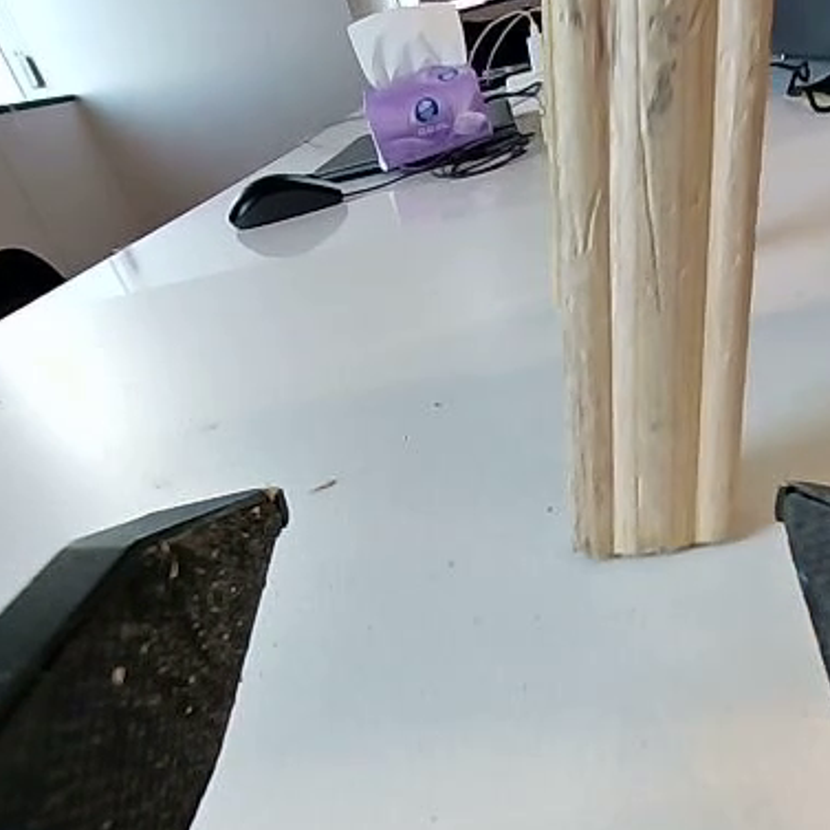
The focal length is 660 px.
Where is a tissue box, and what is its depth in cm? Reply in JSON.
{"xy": [423, 89], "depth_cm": 66.1}
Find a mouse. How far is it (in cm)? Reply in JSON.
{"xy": [287, 197], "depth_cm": 65.3}
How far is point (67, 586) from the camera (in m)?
0.064
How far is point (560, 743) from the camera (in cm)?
12.6
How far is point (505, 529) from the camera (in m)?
0.183
